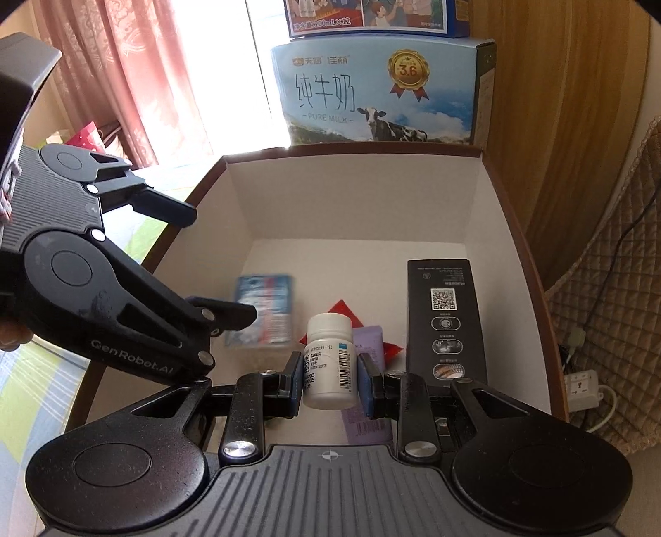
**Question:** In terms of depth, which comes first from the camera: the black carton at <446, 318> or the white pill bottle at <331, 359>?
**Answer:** white pill bottle

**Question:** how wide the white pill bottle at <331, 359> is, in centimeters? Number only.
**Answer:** 2.2

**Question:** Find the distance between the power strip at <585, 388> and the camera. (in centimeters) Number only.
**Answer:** 36.1

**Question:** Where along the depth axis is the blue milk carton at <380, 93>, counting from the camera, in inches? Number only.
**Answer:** 11.6

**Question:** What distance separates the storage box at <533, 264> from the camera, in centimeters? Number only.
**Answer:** 14.3

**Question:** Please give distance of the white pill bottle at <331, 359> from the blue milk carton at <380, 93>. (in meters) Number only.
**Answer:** 0.301

